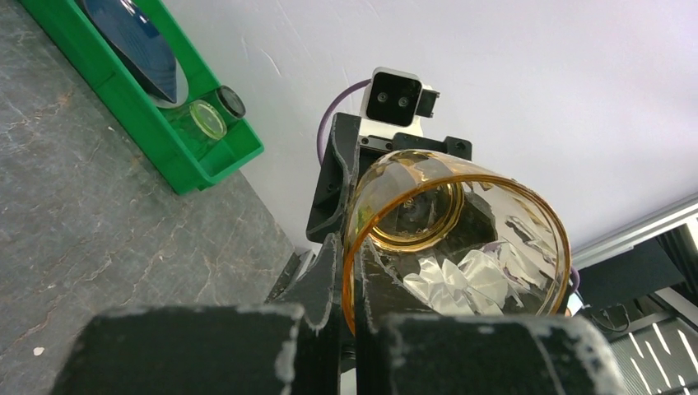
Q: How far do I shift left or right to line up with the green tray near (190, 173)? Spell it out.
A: left twenty-three centimetres
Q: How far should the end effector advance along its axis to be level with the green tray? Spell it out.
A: twenty-six centimetres
